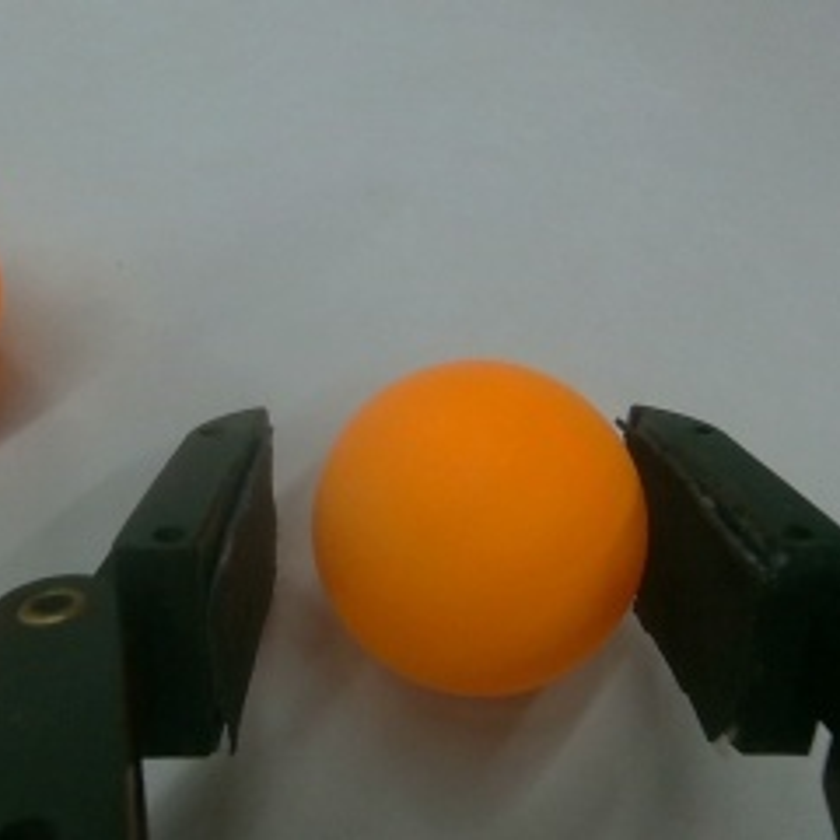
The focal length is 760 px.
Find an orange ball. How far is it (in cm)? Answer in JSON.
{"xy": [481, 516], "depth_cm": 6.9}
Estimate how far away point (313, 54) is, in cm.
18.0
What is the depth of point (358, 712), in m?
0.100
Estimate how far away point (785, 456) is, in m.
0.129
